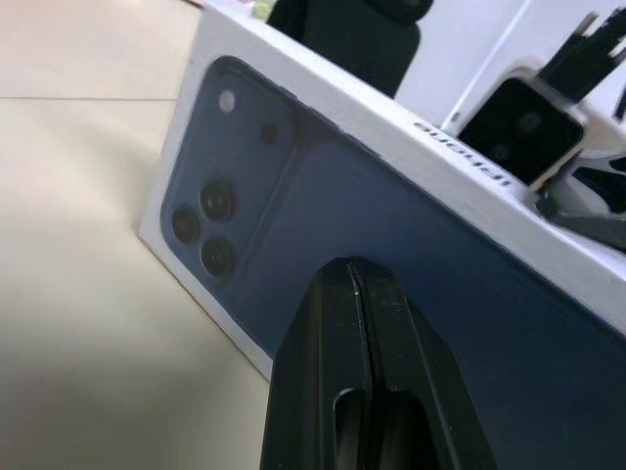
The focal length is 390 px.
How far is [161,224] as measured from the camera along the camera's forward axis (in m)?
0.144

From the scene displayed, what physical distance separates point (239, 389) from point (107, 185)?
0.108 meters

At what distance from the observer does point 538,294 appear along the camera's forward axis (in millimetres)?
81

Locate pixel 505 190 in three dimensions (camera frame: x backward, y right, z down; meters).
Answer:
(-0.087, 0.044, -0.011)

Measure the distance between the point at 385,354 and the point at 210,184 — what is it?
84 millimetres

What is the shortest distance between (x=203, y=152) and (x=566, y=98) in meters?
0.142

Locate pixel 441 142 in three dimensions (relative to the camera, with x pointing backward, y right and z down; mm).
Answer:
(-93, 31, -23)

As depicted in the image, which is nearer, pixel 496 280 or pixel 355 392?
pixel 355 392

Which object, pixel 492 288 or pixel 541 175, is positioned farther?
pixel 541 175

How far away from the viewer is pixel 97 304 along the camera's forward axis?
0.406 ft

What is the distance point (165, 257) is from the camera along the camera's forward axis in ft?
0.483

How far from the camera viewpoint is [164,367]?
0.117 meters

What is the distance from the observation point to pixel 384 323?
0.224 feet

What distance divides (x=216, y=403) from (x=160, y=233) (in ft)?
0.217

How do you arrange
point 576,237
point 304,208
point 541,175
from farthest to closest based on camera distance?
point 541,175 → point 304,208 → point 576,237

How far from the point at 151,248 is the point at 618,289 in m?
0.145

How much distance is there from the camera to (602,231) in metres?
0.083

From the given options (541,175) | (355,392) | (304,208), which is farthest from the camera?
(541,175)

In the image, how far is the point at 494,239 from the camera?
85mm

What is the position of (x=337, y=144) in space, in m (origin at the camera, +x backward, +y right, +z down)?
(-0.097, 0.006, -0.023)

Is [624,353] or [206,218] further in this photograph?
[206,218]

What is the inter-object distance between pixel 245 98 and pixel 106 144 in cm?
11.9

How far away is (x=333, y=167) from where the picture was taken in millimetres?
100
